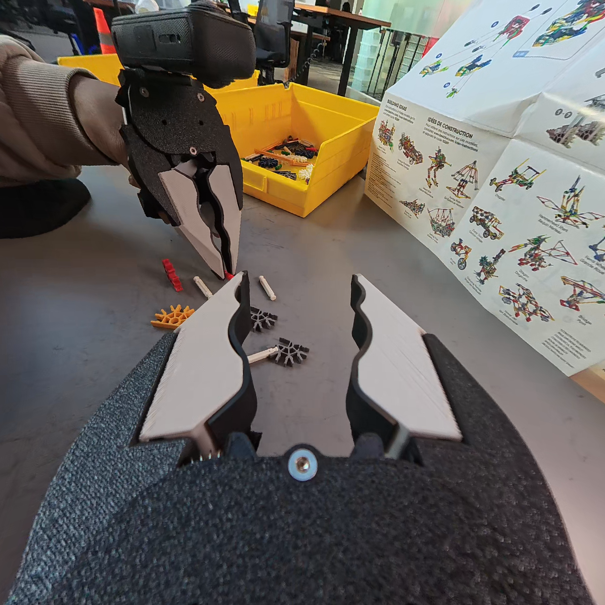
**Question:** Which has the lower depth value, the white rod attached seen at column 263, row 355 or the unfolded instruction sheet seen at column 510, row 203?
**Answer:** the white rod attached

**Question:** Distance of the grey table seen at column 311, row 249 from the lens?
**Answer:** approximately 325 millimetres

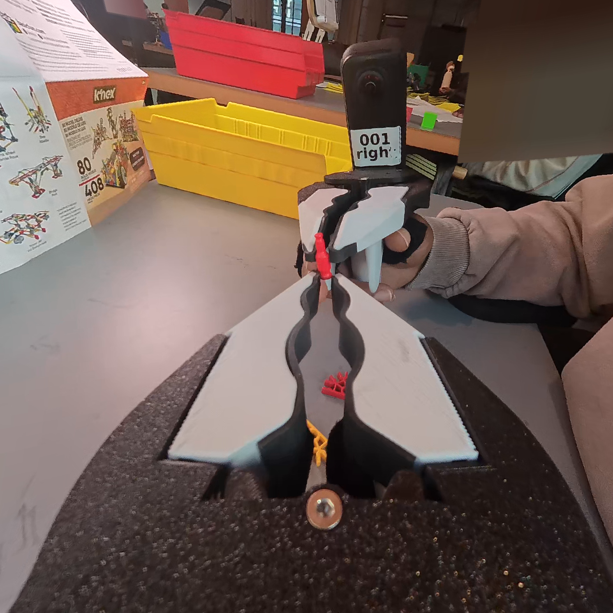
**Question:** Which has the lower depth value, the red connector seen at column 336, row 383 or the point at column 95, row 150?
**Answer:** the red connector seen at column 336, row 383

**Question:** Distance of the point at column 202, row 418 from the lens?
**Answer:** approximately 73 millimetres

